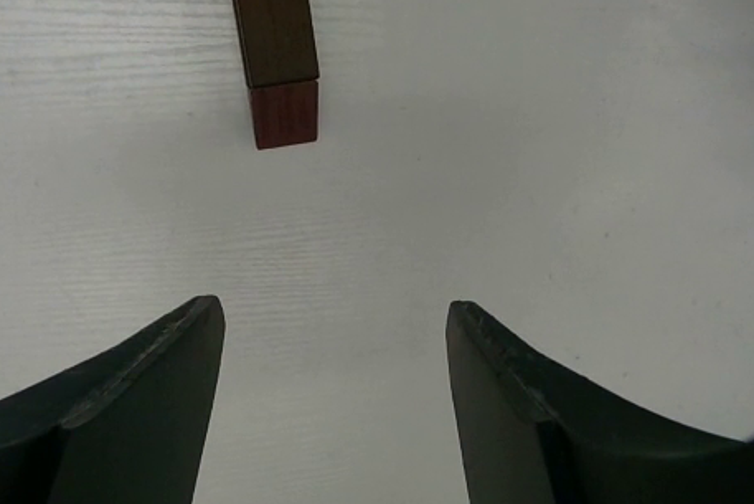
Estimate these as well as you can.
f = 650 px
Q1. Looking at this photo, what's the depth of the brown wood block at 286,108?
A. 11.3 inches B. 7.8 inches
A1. A.

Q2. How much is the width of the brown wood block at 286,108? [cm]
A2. 3.0 centimeters

